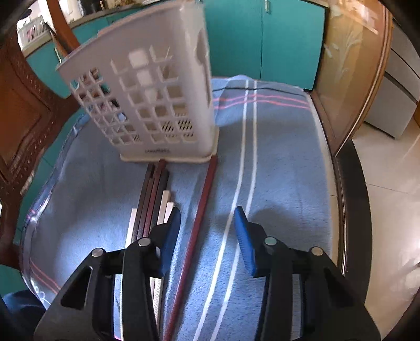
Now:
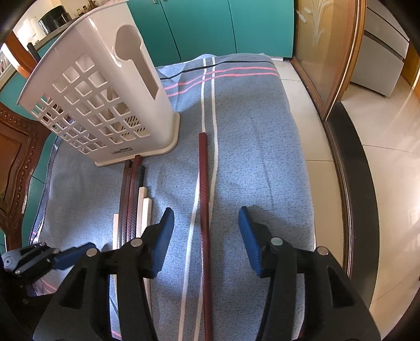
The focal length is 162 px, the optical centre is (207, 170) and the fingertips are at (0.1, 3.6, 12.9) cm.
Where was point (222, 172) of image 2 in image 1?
[259, 189]
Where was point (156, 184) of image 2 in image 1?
[191, 191]
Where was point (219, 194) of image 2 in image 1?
[254, 209]
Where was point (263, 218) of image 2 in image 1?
[294, 235]
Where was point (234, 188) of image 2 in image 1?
[269, 205]
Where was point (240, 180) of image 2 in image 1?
[275, 199]
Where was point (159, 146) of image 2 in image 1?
[198, 155]
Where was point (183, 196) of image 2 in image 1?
[220, 207]
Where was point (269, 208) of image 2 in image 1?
[299, 226]
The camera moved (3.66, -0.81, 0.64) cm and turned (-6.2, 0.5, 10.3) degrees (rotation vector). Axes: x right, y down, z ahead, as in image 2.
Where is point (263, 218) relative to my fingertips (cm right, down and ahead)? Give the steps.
Match in image 1: (294, 235)
Lens distortion: too large to triangulate
Depth ~ 11.4 cm
Right of the camera ~ 4.3 cm
Down from the camera ~ 3.7 cm
Offset = (right, down, depth) - fingertips = (4.3, 3.7, 11.4) - (0.1, 3.6, 12.9) = (4.2, 0.1, -1.5) cm
Between the fingers? maybe
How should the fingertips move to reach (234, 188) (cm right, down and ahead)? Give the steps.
Match in image 1: (269, 205)
Lens distortion: too large to triangulate
Depth ~ 13.2 cm
Right of the camera = (x - centre x) * depth / focal length = (234 - 207) * 13.2 / 162 = 2.2 cm
Down from the camera = (y - centre y) * depth / focal length = (188 - 170) * 13.2 / 162 = 1.5 cm
Offset = (right, down, depth) - fingertips = (2.2, 1.5, 13.2) - (0.1, 3.6, 12.9) = (2.1, -2.1, 0.3) cm
Between the fingers? no
